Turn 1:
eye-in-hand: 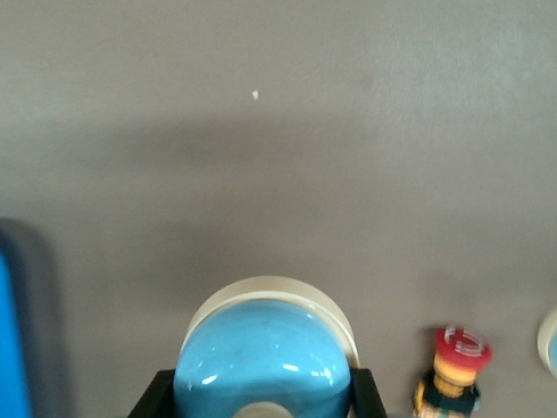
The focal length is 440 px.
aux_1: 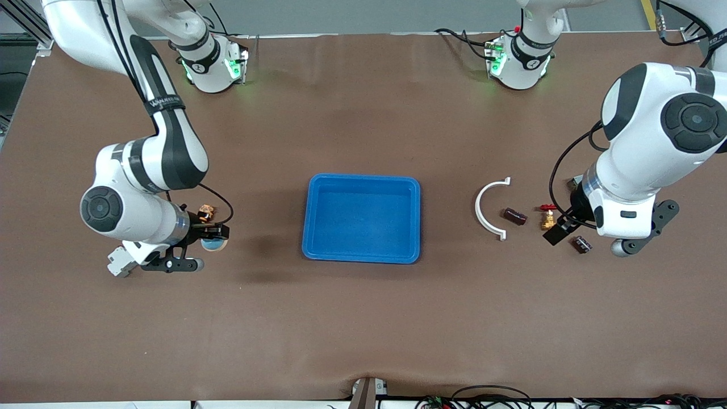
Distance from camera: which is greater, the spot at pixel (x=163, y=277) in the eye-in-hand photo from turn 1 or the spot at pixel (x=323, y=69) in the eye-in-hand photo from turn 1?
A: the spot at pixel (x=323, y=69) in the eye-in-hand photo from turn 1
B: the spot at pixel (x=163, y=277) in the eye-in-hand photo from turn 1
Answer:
B
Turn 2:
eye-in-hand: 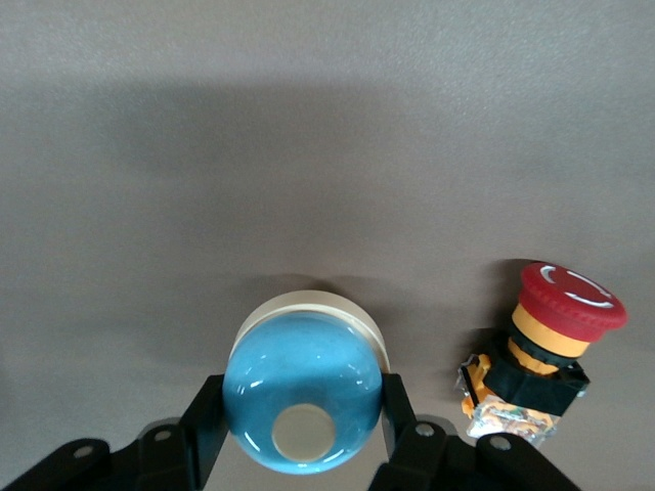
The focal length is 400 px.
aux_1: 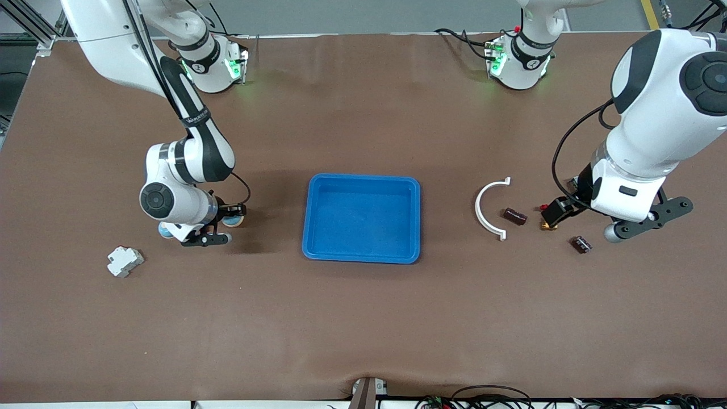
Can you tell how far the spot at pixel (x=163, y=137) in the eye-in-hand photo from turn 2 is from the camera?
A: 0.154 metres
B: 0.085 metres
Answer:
A
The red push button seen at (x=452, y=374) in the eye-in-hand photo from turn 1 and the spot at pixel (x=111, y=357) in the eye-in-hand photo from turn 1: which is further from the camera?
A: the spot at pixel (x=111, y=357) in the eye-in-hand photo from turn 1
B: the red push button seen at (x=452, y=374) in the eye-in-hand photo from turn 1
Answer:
A
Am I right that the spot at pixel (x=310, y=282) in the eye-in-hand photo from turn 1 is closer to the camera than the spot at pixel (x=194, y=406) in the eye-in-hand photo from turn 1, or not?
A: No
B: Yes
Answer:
A
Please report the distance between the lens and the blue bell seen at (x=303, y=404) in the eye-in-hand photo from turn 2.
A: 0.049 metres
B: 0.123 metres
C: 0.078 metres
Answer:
B
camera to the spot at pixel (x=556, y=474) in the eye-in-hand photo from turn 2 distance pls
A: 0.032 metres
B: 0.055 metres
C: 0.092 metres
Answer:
C
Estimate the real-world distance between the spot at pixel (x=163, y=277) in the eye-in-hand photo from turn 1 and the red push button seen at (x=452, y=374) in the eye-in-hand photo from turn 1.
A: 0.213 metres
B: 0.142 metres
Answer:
A
